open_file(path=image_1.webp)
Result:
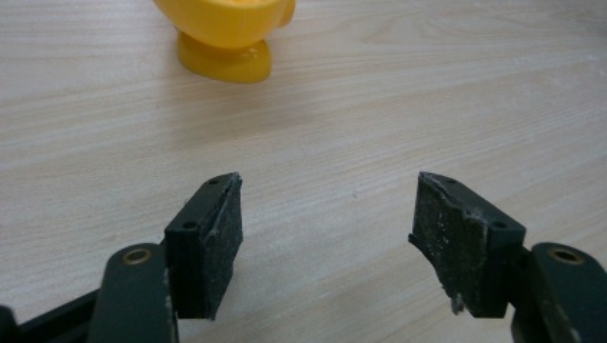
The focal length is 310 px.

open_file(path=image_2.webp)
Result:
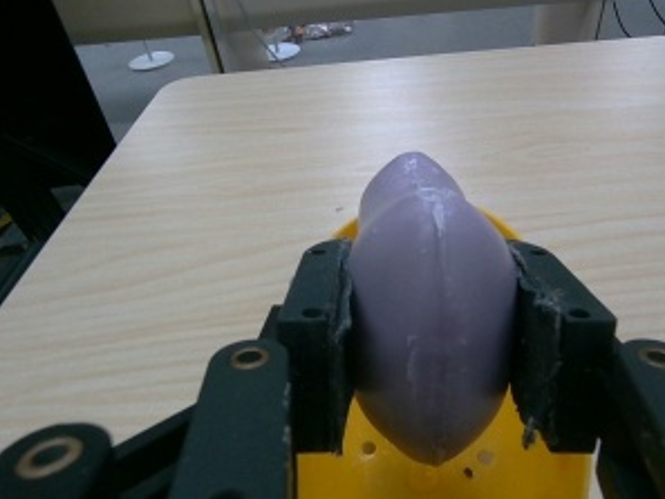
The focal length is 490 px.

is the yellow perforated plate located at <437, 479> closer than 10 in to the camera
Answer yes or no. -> Yes
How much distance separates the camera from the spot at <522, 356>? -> Approx. 3.3 in
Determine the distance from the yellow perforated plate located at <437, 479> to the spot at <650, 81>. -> Approx. 13.3 in
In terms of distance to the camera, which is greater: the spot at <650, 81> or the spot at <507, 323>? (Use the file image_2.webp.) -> The spot at <650, 81>
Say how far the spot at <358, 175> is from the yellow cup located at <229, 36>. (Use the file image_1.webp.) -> Approx. 3.4 in
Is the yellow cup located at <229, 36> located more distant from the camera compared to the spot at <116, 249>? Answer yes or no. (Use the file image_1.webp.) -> Yes
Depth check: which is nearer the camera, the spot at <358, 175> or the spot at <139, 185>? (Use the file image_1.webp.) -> The spot at <139, 185>
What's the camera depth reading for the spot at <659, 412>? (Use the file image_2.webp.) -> Approx. 2.1 in
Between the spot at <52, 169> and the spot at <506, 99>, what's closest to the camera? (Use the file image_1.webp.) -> The spot at <52, 169>
